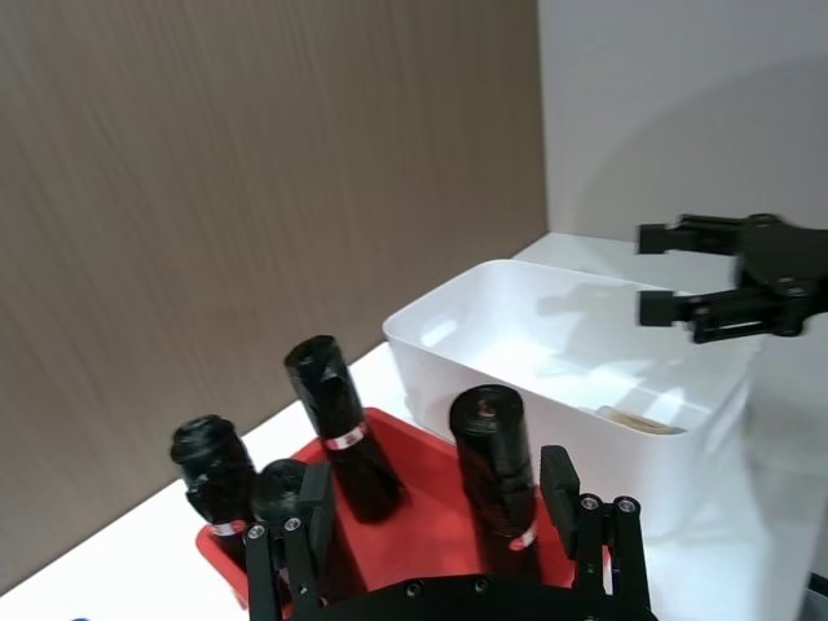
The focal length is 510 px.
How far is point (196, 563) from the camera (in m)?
0.430
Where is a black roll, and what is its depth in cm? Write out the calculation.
Pixel: (315, 362)
Edge pixels: (323, 439), (365, 420)
Size in pixels = √((365 − 323)² + (439 − 420)²) = 46 px
True size ≈ 3.5 cm
Distance from the camera = focal length × true size ÷ size in pixels = 510 × 3.5 ÷ 46 = 38.8 cm
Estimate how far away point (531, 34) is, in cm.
80.1
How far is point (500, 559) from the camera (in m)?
0.311
